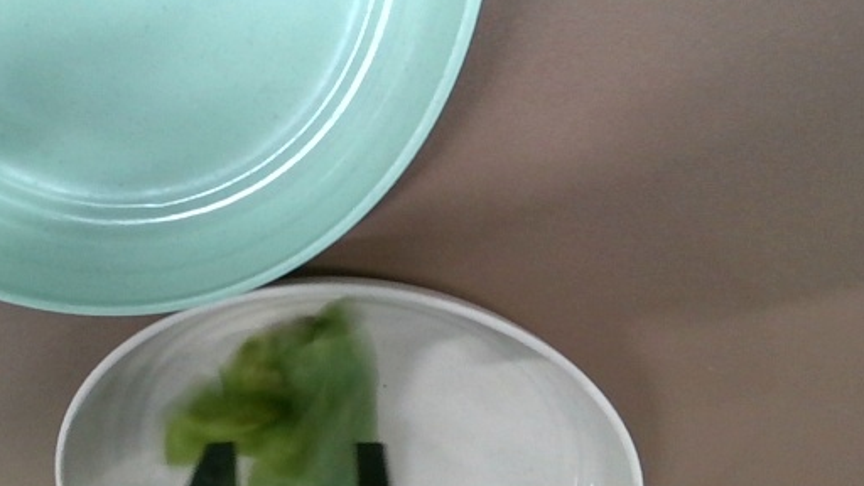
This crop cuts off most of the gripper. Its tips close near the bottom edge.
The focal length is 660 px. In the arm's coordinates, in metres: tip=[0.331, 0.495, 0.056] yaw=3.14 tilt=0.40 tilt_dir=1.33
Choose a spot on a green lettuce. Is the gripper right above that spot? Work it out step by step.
Green lettuce: pixel (291, 421)
Where the gripper would land: (308, 399)
Offset right in the image ≈ -0.005 m
Offset up in the image ≈ -0.006 m
Image right, in the arm's axes = (cos(yaw), sin(yaw)) = (cos(3.14), sin(3.14)) = (-1.000, 0.002)
Image up, in the arm's axes = (-sin(yaw), cos(yaw)) = (-0.002, -1.000)
Move = offset right × image right + offset up × image up = -0.005 × (-1.000, 0.002) + (-0.006) × (-0.002, -1.000) = (0.005, 0.006) m
New position = tip + move = (0.331, 0.495) + (0.005, 0.006) = (0.336, 0.501) m
Length of the move = √(0.005² + 0.006²) = 0.008 m
Lined up (within 0.02 m)? 0.008 < 0.02, so yes
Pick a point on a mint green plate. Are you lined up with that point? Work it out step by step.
Mint green plate: pixel (132, 48)
Where the gripper would land: (308, 399)
Offset right in the image ≈ -0.043 m
Offset up in the image ≈ 0.095 m
Image right, in the arm's axes = (cos(yaw), sin(yaw)) = (cos(3.14), sin(3.14)) = (-1.000, 0.002)
Image up, in the arm's axes = (-sin(yaw), cos(yaw)) = (-0.002, -1.000)
Move = offset right × image right + offset up × image up = -0.043 × (-1.000, 0.002) + 0.095 × (-0.002, -1.000) = (0.043, -0.095) m
New position = tip + move = (0.331, 0.495) + (0.043, -0.095) = (0.374, 0.400) m
Length of the move = √(0.043² + (-0.095)²) = 0.104 m
Lined up (within 0.02 m)? 0.104 ≥ 0.02, so no
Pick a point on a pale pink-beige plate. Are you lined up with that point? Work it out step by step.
Pale pink-beige plate: pixel (522, 437)
Where the gripper would land: (308, 399)
Offset right in the image ≈ 0.066 m
Offset up in the image ≈ -0.027 m
Image right, in the arm's axes = (cos(yaw), sin(yaw)) = (cos(3.14), sin(3.14)) = (-1.000, 0.002)
Image up, in the arm's axes = (-sin(yaw), cos(yaw)) = (-0.002, -1.000)
Move = offset right × image right + offset up × image up = 0.066 × (-1.000, 0.002) + (-0.027) × (-0.002, -1.000) = (-0.066, 0.027) m
New position = tip + move = (0.331, 0.495) + (-0.066, 0.027) = (0.265, 0.522) m
Length of the move = √((-0.066)² + 0.027²) = 0.071 m
Lined up (within 0.02 m)? 0.071 ≥ 0.02, so no
